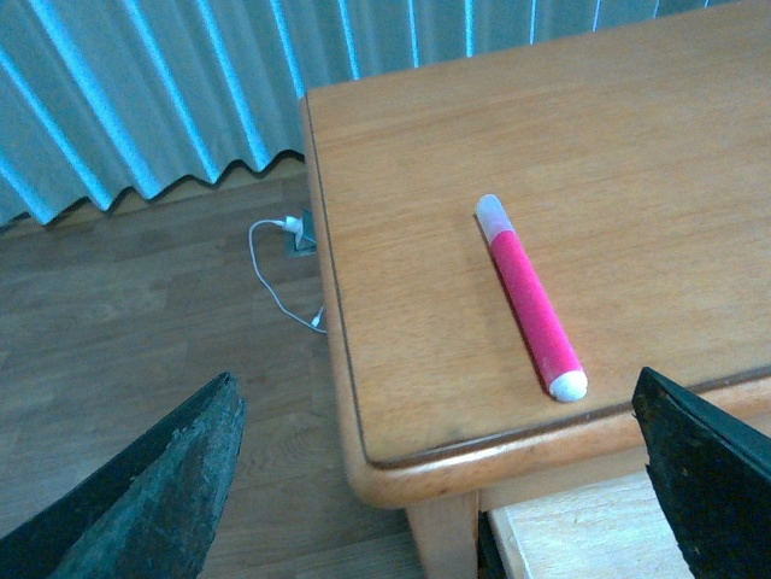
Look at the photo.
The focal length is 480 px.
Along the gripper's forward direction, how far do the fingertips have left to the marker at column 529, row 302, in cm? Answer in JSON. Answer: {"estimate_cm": 11.0}
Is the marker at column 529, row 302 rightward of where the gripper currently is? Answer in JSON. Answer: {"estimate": true}
